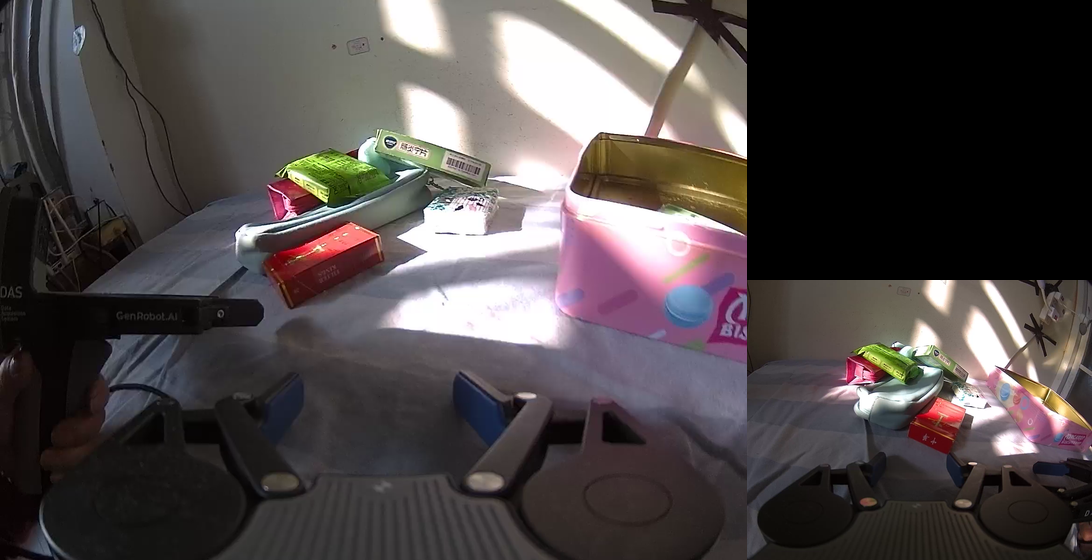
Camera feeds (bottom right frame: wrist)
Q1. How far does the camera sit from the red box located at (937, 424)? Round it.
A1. 0.20m.

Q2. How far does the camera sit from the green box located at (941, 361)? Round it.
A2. 0.32m.

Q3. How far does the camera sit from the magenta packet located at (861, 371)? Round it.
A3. 0.27m.

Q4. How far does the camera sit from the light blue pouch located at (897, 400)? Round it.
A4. 0.19m.

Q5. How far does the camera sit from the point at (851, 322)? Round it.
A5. 0.35m.

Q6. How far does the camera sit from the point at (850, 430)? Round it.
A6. 0.19m.

